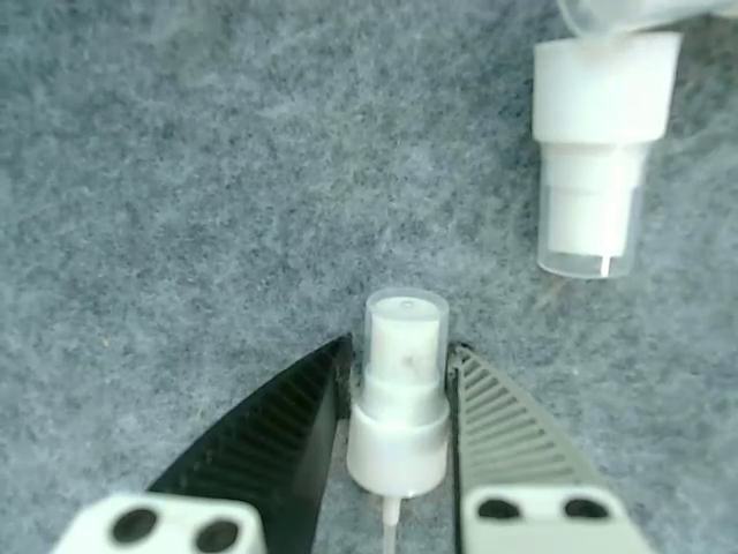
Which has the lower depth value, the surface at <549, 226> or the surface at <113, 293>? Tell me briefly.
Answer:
The surface at <549, 226>, it seems.
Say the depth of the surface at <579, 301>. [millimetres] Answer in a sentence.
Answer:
The depth is 117 millimetres.
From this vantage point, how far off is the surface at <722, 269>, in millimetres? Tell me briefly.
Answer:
Depth: 112 millimetres.
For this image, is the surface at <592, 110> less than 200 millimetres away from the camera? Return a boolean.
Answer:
True
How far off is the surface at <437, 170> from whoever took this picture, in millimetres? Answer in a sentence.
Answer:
The depth is 110 millimetres.
